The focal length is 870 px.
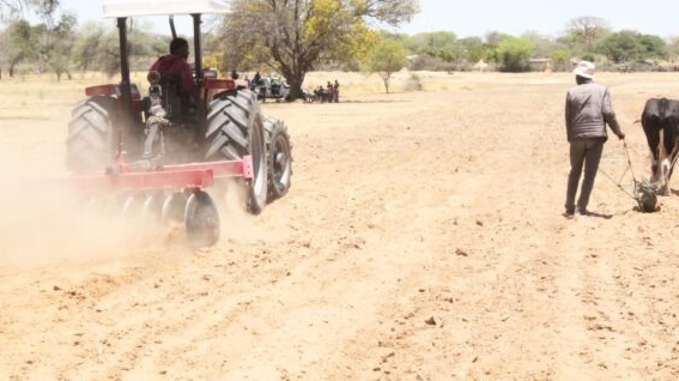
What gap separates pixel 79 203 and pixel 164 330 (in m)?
2.24

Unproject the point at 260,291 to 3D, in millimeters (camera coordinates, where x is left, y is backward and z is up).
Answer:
(520, -5733, -666)

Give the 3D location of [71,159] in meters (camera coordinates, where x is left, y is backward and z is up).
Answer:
(2.35, -7.65, 0.27)

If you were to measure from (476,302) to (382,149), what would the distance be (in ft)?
33.0

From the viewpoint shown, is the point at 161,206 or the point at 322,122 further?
the point at 322,122

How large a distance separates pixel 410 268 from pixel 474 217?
2.25 m

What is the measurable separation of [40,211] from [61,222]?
21cm

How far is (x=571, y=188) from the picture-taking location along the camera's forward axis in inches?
335

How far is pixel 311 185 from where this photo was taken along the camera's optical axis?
10.9 m

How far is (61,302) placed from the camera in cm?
534

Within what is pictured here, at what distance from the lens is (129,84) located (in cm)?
817

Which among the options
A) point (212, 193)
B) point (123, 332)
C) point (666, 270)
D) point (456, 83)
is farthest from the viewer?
point (456, 83)

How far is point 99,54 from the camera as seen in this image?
121 feet

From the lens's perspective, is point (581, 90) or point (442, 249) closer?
point (442, 249)

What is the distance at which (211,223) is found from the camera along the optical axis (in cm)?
676

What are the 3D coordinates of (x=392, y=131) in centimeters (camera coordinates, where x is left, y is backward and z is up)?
(-119, -1971, 134)

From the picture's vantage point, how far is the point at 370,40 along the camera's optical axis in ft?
136

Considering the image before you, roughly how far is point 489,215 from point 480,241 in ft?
4.21

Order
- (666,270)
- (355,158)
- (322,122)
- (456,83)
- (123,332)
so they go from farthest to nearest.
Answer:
(456,83) > (322,122) > (355,158) > (666,270) > (123,332)

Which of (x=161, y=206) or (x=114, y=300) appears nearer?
(x=114, y=300)

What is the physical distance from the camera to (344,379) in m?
4.24

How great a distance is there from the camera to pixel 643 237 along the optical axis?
7523 mm

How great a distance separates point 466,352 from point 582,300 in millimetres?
1349
